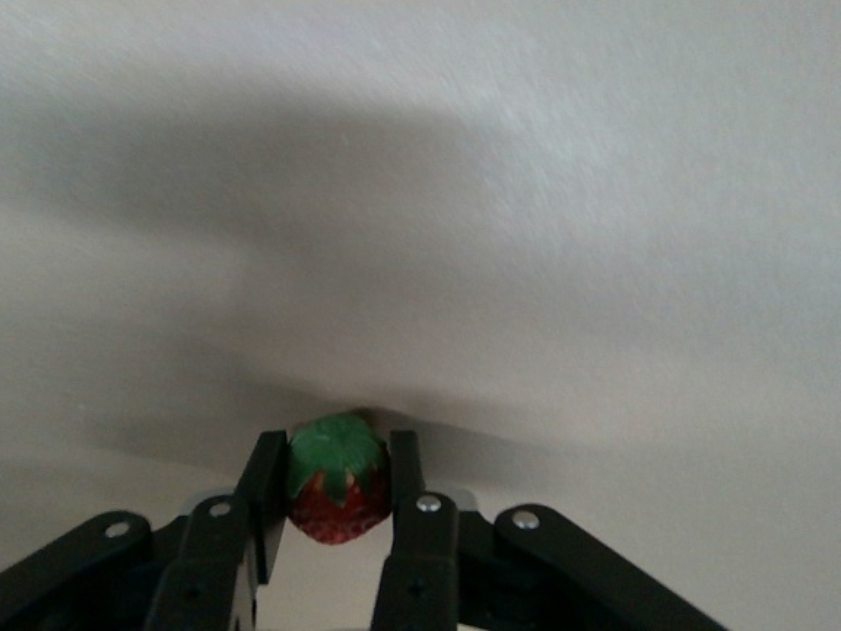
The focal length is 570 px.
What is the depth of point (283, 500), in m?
0.137
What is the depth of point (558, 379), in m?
0.155
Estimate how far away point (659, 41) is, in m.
0.137
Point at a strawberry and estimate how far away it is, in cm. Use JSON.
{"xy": [339, 462], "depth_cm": 13.4}
